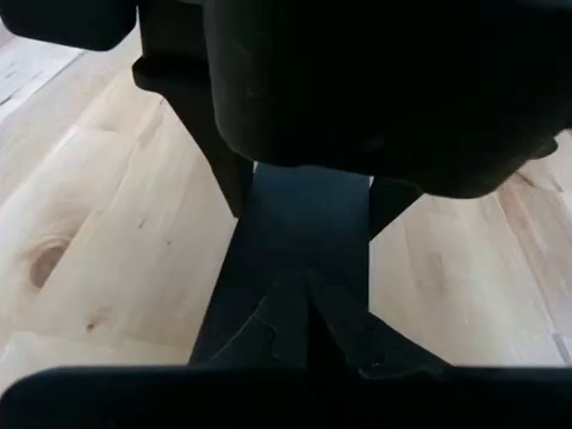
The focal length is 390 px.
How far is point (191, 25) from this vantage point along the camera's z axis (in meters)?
0.099

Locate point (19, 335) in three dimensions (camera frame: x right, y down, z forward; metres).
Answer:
(-0.110, 0.050, 0.154)

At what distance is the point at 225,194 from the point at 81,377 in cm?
12.1

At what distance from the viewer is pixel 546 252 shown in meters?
0.245

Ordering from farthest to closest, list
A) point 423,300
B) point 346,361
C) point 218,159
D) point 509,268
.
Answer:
point 509,268 > point 423,300 > point 218,159 > point 346,361

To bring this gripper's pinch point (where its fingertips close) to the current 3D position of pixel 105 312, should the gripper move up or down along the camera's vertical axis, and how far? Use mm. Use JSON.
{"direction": "down", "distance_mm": 23}

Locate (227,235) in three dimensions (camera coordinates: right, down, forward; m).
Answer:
(-0.033, 0.011, 0.211)

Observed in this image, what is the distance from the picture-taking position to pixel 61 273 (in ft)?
0.581

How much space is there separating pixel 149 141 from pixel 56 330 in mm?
139

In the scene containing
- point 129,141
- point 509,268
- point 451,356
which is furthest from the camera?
point 129,141

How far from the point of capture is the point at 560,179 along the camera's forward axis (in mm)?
308

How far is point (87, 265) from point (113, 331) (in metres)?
0.040

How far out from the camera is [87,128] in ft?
0.836

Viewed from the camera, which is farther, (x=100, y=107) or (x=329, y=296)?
(x=100, y=107)

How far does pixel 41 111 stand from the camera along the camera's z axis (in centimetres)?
26.0

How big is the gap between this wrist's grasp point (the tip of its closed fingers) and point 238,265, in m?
0.031

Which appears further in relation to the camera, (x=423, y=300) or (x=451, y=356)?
(x=423, y=300)

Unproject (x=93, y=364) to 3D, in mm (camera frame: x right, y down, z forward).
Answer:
(-78, 60, 151)

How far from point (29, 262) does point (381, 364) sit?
18.3 centimetres

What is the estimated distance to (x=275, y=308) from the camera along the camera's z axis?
0.076 metres

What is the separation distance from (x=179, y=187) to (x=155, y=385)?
0.205 meters

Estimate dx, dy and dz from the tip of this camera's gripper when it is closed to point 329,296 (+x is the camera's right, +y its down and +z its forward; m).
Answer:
(0.003, -0.002, -0.025)

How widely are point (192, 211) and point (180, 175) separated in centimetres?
3.2

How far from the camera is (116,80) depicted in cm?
30.3

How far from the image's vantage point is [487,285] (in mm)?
217

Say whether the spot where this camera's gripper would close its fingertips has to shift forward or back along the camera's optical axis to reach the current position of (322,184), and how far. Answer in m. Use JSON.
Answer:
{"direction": "forward", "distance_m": 0.051}

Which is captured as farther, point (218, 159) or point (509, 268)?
point (509, 268)
